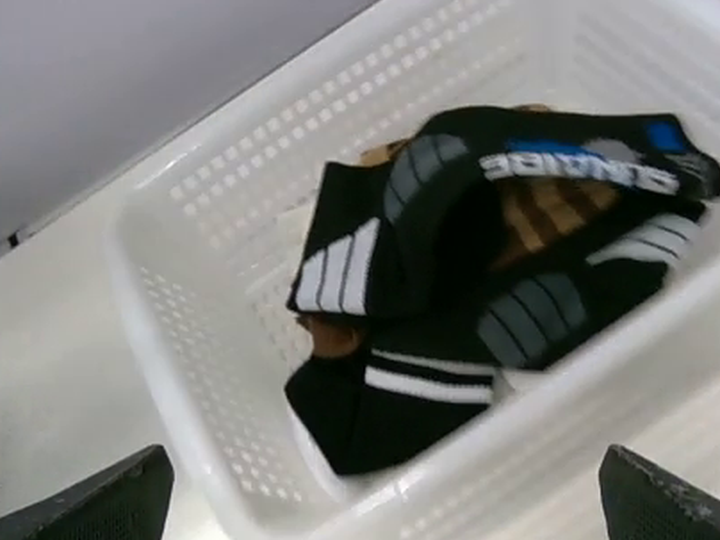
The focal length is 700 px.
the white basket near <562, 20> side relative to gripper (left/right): right
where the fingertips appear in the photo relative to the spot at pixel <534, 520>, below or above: above
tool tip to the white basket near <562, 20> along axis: 37.3 cm
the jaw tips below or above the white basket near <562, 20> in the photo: below
